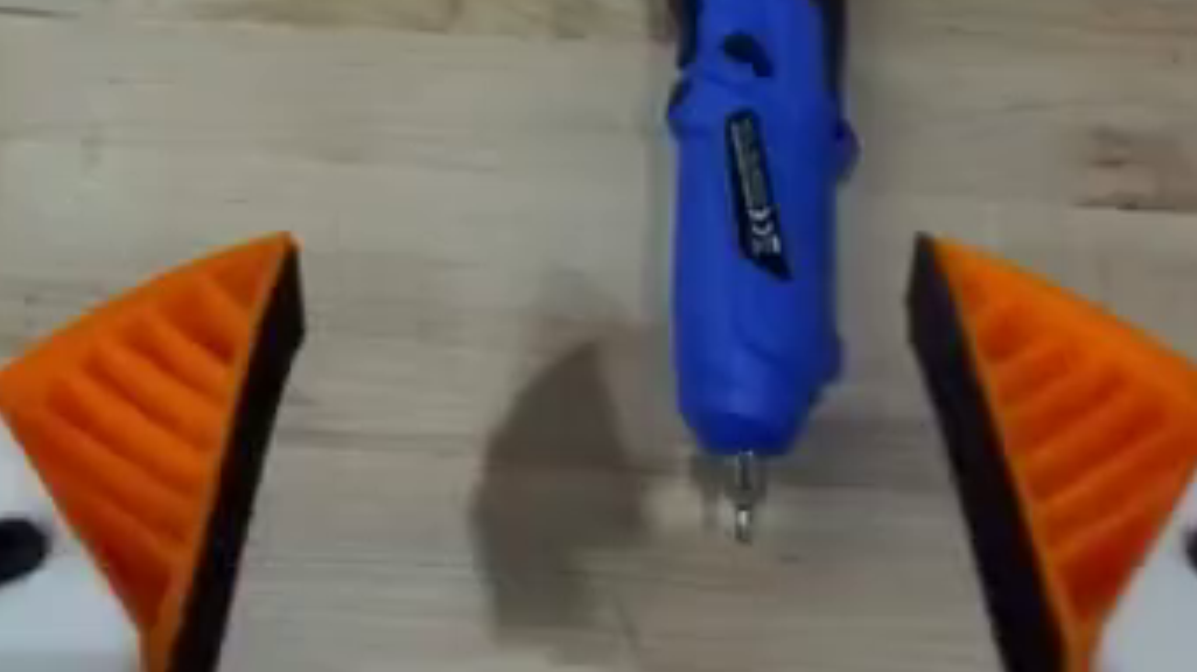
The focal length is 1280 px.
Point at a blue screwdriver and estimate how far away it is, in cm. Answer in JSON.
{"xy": [761, 1], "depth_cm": 38.6}
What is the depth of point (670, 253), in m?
0.408
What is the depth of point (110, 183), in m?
0.421
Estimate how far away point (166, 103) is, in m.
0.426
